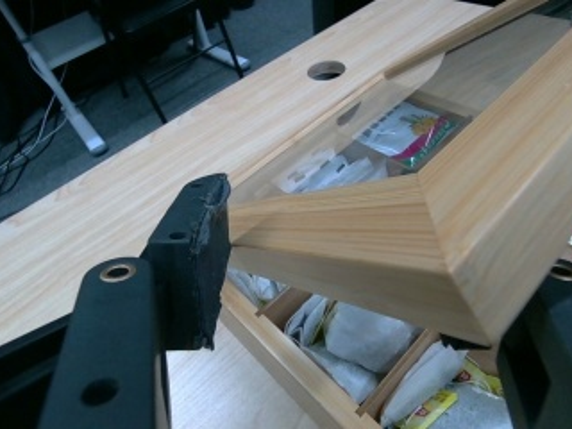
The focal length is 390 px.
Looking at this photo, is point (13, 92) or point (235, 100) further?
point (13, 92)

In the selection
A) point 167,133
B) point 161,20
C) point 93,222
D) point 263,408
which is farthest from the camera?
point 161,20

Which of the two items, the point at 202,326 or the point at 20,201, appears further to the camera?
the point at 20,201

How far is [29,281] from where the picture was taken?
344 millimetres

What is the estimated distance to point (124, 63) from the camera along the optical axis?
6.519 ft

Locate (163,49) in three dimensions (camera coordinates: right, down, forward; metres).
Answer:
(-0.686, -0.925, 2.154)

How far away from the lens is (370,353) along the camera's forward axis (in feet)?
0.67

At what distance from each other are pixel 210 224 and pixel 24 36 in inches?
74.11

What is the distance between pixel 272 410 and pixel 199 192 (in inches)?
7.50

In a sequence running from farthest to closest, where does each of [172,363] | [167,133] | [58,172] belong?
[58,172] > [167,133] > [172,363]

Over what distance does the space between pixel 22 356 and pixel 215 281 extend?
0.129ft

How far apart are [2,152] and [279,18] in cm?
159.0

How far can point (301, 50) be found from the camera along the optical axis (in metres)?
0.55

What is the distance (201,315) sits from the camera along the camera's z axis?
0.271 ft

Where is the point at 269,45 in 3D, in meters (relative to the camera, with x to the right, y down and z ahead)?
(-0.089, -0.884, 2.018)

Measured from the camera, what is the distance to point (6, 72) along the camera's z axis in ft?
5.75

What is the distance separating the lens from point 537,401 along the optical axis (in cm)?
6.7

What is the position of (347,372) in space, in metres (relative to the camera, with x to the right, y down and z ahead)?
(0.033, 0.085, 0.206)

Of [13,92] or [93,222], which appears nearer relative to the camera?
[93,222]

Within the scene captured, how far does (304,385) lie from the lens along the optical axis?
177mm

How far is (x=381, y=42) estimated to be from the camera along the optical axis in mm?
528

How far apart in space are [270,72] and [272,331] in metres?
0.41

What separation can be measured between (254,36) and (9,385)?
90.38 inches
